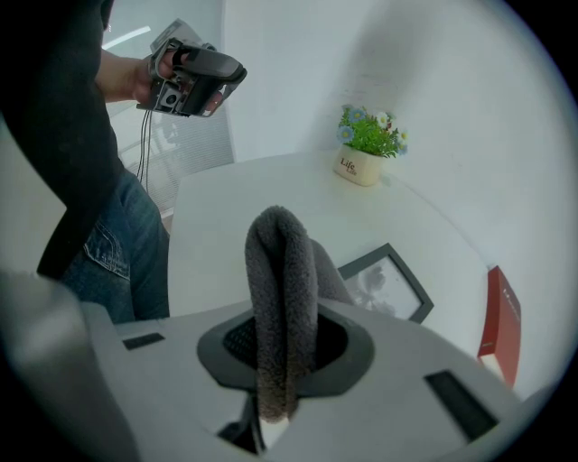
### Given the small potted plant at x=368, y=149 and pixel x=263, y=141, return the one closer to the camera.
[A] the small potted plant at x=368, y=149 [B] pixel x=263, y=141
[A]

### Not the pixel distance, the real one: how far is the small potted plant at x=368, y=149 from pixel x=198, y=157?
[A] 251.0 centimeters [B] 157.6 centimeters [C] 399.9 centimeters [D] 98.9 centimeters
[B]

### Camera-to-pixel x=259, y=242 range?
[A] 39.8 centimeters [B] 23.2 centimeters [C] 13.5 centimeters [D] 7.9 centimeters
[D]

